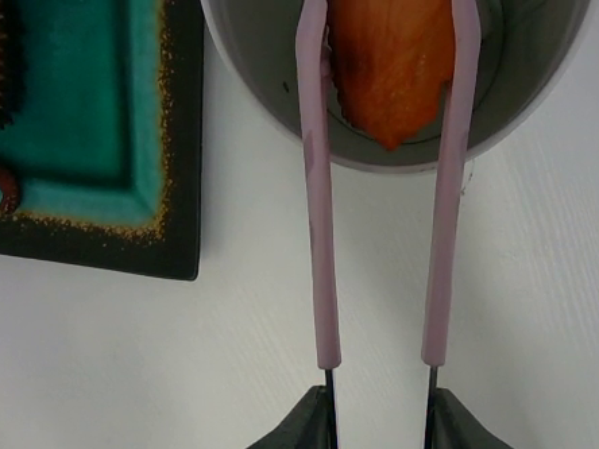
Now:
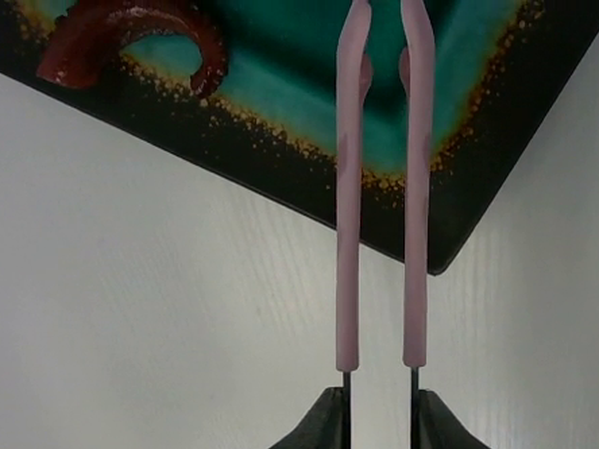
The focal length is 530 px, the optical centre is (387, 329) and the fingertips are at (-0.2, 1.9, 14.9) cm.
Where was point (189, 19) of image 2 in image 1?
out of view
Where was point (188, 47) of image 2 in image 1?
out of view
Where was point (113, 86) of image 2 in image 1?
out of view
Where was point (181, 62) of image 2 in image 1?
out of view
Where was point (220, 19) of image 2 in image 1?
[10, 166]
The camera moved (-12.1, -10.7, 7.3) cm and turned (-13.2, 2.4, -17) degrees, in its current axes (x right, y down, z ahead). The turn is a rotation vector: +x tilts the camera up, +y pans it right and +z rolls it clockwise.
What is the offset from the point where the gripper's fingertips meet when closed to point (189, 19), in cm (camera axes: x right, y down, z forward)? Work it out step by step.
Same point in image 1: out of view, so can't triangulate
Estimated depth ~ 17.1 cm
Right of the camera = (x - centre x) * depth / focal length = (189 - 387) * 17.1 / 530 = -6.4 cm
Down from the camera = (y - centre y) * depth / focal length = (19 - 329) * 17.1 / 530 = -10.0 cm
From the fingertips = (right, down, depth) - fingertips = (-6.4, -10.0, 17.1) - (-0.2, 1.9, 14.9) = (-6.2, -11.9, 2.2) cm
Between the fingers? no
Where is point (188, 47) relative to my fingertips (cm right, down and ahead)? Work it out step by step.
Same point in image 1: out of view, so can't triangulate
Estimated depth ~ 18.1 cm
Right of the camera = (x - centre x) * depth / focal length = (188 - 387) * 18.1 / 530 = -6.8 cm
Down from the camera = (y - centre y) * depth / focal length = (47 - 329) * 18.1 / 530 = -9.6 cm
From the fingertips = (right, down, depth) - fingertips = (-6.8, -9.6, 18.1) - (-0.2, 1.9, 14.9) = (-6.6, -11.5, 3.2) cm
Between the fingers? no
